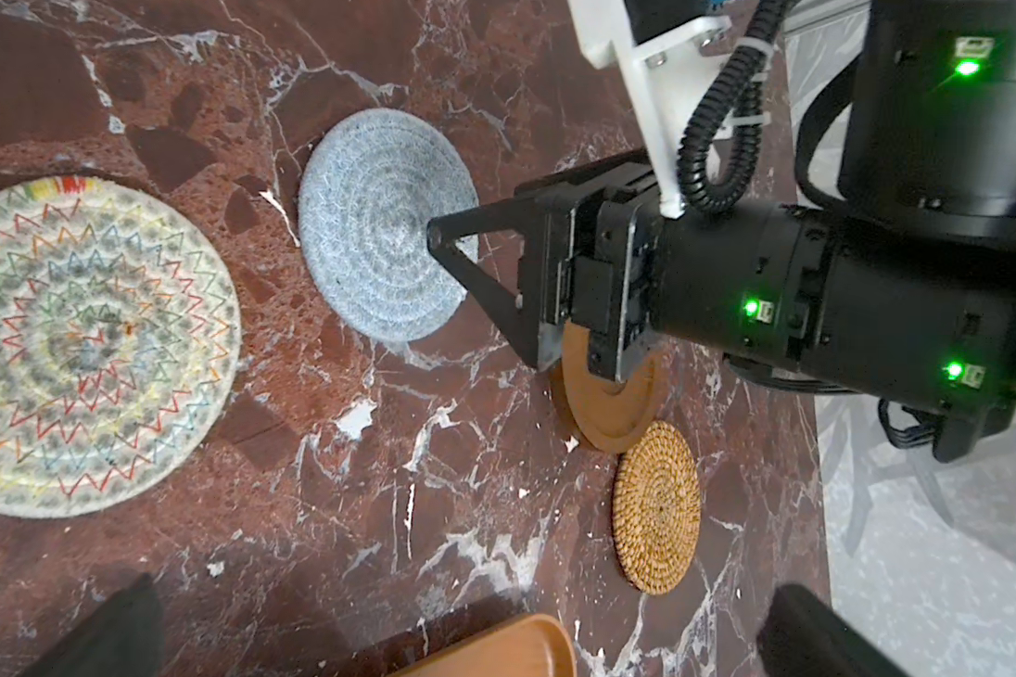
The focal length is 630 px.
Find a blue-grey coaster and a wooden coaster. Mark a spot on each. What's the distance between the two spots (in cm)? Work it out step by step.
Blue-grey coaster: at (385, 177), depth ~ 30.1 cm
Wooden coaster: at (657, 502), depth ~ 43.2 cm
Gap across the image ~ 25.8 cm
Depth gap = 43.2 - 30.1 = 13.1 cm
Straight-line distance = sqrt(gap across the image**2 + depth gap**2) = sqrt(25.8**2 + 13.1**2) = 28.9 cm
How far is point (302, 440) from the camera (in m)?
0.265
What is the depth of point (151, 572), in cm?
22.2
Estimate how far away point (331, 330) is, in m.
0.280
